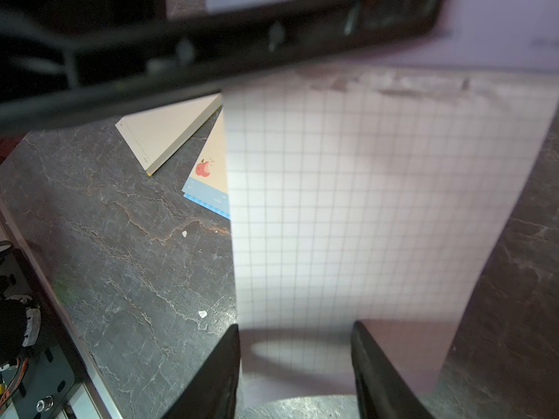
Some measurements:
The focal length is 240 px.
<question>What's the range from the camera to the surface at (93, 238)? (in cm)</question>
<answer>29.7 cm</answer>
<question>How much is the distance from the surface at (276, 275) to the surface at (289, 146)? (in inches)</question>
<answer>1.6 in</answer>
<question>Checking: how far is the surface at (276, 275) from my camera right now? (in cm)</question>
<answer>7.9 cm</answer>
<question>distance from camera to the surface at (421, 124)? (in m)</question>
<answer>0.060 m</answer>
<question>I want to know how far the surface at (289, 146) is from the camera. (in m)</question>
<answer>0.062 m</answer>
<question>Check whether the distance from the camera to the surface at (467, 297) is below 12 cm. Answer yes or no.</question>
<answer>Yes</answer>
